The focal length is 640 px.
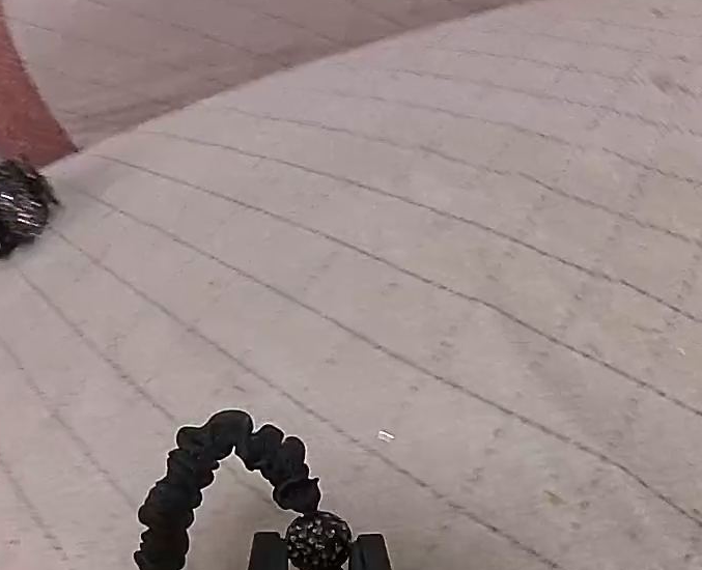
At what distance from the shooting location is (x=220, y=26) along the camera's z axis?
1.483ft

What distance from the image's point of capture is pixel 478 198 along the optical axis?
0.889 feet

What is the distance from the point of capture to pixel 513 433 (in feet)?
0.618

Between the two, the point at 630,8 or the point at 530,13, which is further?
the point at 530,13

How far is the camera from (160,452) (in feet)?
0.738

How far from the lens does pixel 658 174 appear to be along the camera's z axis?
24.9 centimetres

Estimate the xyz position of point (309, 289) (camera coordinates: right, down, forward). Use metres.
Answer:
(-0.017, 0.002, 0.262)

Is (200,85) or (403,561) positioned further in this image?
(200,85)

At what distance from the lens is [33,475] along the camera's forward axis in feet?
0.774

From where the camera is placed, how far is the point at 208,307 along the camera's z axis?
0.274m

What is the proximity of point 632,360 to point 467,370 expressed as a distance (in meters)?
0.056

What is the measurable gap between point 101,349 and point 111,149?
0.225 meters

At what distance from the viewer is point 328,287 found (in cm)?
25.9

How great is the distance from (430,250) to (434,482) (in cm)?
10.3

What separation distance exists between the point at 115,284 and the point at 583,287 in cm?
22.2

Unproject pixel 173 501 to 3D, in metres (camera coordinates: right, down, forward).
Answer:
(-0.036, 0.044, 0.122)

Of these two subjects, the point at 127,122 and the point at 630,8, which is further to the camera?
the point at 127,122
